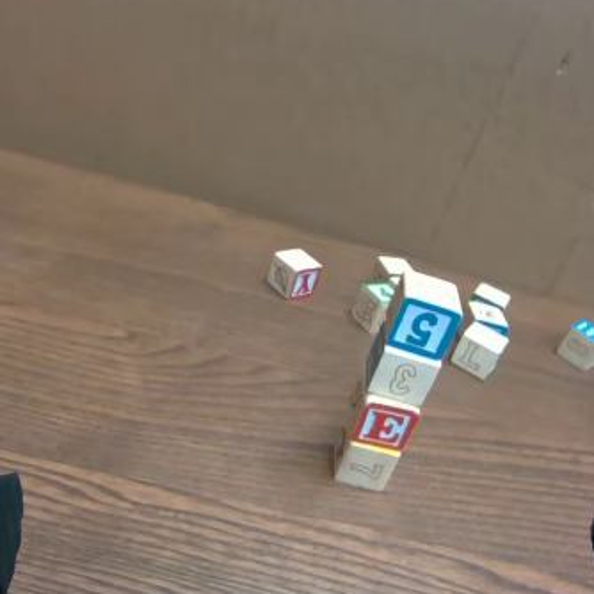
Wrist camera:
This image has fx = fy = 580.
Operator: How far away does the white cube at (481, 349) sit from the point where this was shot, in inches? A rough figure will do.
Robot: The white cube at (481, 349) sits about 18 in away.
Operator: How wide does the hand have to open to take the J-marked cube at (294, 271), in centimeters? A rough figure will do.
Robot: Roughly 4 cm.
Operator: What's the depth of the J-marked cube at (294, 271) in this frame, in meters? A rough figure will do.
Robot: Depth: 0.47 m.
